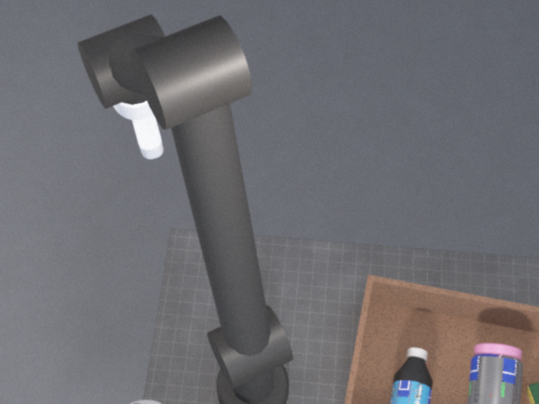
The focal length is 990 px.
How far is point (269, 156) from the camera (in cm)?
238.4
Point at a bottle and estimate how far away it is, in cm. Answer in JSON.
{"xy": [413, 380], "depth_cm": 140.4}
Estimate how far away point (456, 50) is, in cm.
253.3
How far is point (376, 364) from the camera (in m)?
1.475
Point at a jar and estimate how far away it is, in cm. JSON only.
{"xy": [495, 374], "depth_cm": 137.4}
